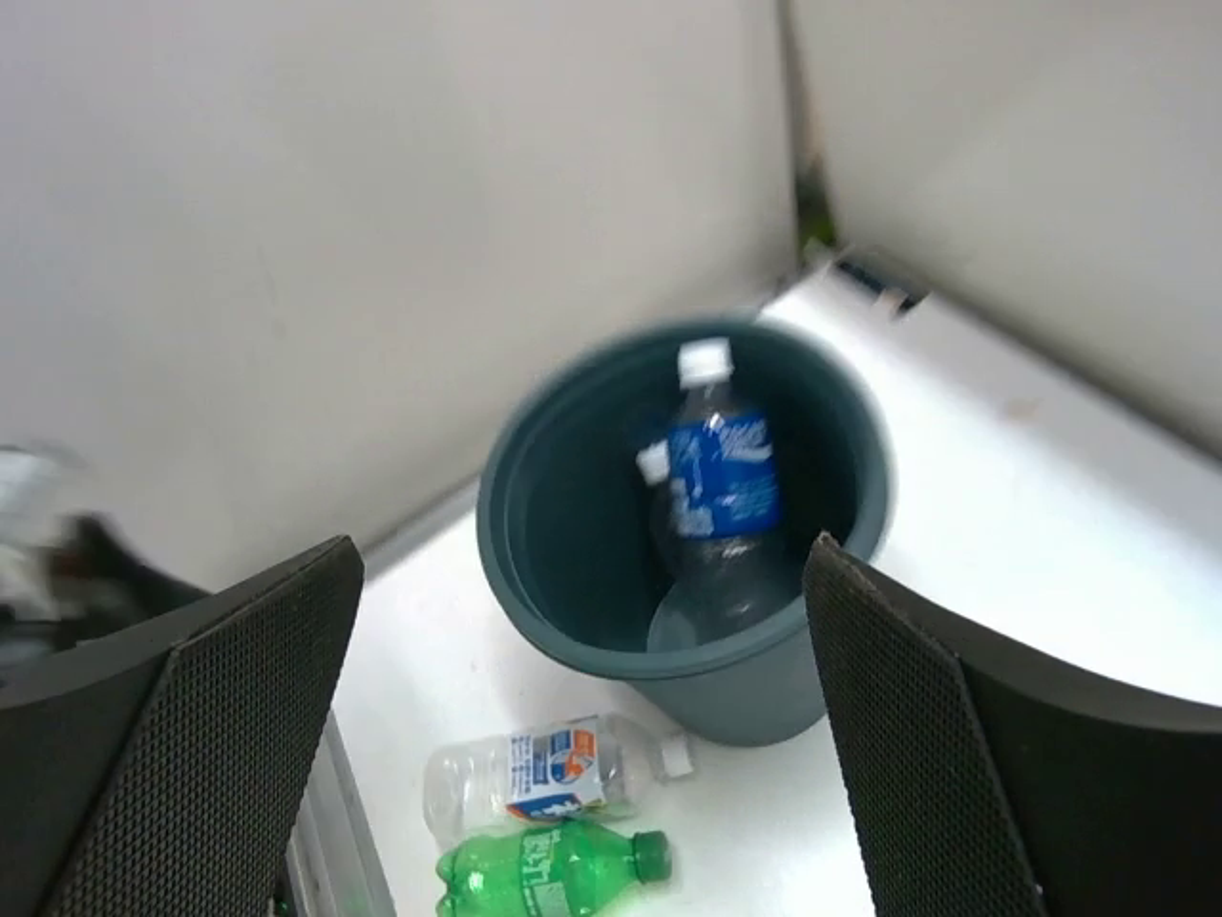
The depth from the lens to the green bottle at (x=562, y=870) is 488 mm.
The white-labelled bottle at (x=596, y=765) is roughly 62 mm across.
